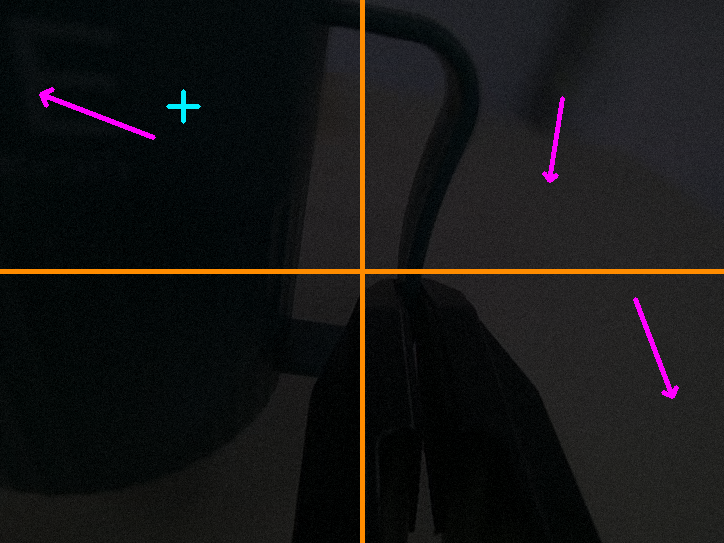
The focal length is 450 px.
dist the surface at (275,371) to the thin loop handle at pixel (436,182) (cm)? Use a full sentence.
Measured point to point, the surface at (275,371) and the thin loop handle at pixel (436,182) are 5.3 cm apart.
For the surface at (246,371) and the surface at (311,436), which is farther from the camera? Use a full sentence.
Ranking the surface at (246,371) and the surface at (311,436) by depth, the farther comes out as the surface at (246,371).
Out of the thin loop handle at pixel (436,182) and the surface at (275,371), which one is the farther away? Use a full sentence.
Checking the thin loop handle at pixel (436,182) against the surface at (275,371), the farther from the camera turns out to be the surface at (275,371).
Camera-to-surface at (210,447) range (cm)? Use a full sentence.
From the look of it, the surface at (210,447) is 9.0 cm from the camera.
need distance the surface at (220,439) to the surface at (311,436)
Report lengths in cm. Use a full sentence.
A string stretched from the surface at (220,439) to the surface at (311,436) would measure 3.6 cm.
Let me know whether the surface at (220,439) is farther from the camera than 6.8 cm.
Yes.
